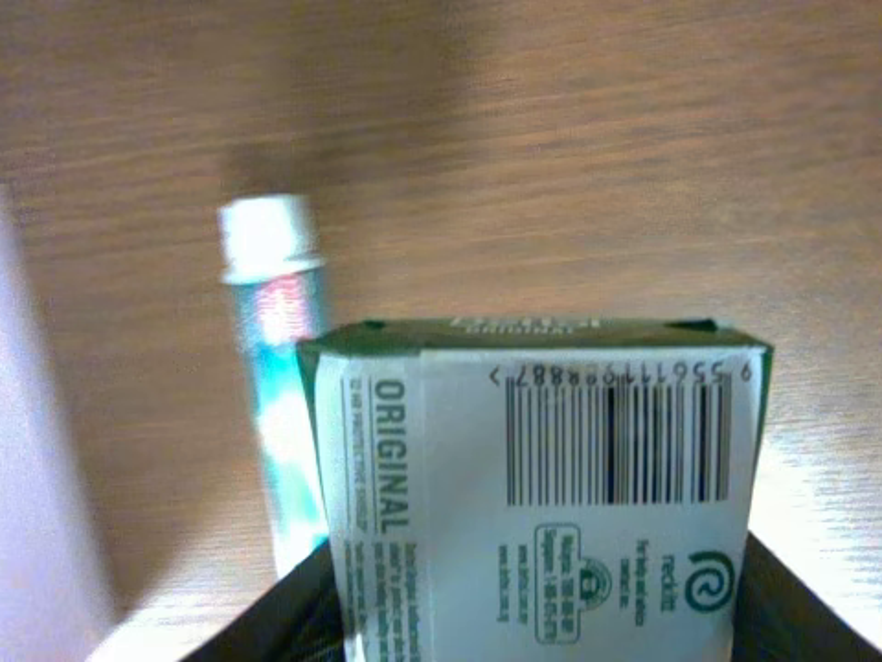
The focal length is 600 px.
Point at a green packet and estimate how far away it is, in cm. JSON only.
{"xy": [539, 440], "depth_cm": 6.7}
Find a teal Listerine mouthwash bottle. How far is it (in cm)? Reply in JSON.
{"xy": [274, 274], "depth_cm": 18.3}
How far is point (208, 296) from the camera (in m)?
0.211
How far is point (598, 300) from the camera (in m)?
0.201
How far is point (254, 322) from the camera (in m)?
0.189
